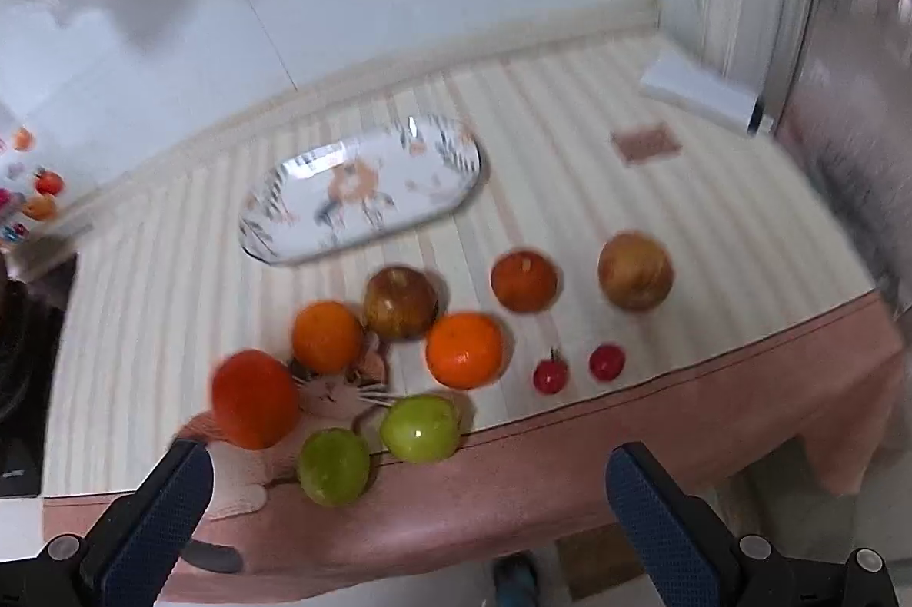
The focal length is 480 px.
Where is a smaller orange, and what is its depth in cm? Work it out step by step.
Location: (328, 336)
Edges: (300, 312), (352, 363)
Span in the image = √((352 - 300)² + (363 - 312)²) = 73 px
Real span ≈ 6.4 cm
Distance from the camera = focal length · real span / span in the image = 480 · 6.4 / 73 = 42.1 cm
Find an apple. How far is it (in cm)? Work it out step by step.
Location: (418, 430)
Edges: (380, 429), (459, 429)
Span in the image = 459 - 380 = 79 px
Real span ≈ 5.9 cm
Distance from the camera = focal length · real span / span in the image = 480 · 5.9 / 79 = 35.8 cm
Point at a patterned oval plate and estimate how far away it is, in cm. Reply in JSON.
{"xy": [354, 190], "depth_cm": 52.3}
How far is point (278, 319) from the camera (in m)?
0.476
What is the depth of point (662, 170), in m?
0.439
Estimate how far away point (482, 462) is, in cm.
35.3
